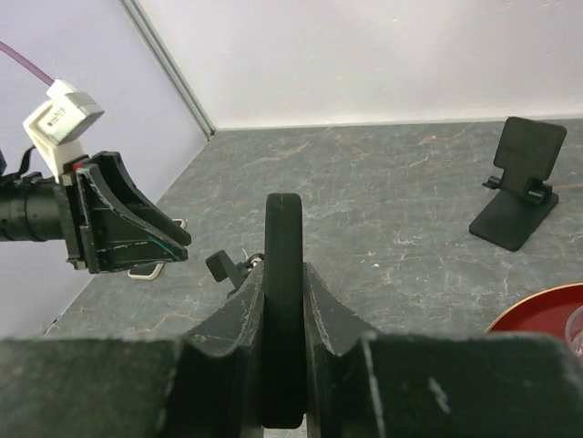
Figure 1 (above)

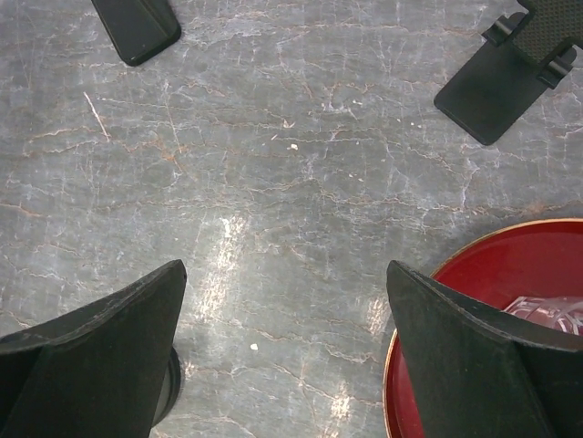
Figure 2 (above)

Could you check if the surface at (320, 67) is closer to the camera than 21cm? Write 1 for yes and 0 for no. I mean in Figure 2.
0
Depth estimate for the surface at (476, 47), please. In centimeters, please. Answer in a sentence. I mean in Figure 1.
Looking through the camera, the surface at (476, 47) is about 60.3cm away.
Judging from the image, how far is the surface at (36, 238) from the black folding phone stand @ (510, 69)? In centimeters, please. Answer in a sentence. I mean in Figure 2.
The distance separating the surface at (36, 238) and the black folding phone stand @ (510, 69) is roughly 52.4cm.
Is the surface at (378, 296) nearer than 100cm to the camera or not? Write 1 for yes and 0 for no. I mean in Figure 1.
1
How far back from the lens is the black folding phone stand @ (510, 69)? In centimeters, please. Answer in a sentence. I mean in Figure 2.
Measured from the camera, the black folding phone stand @ (510, 69) is 32.7cm away.
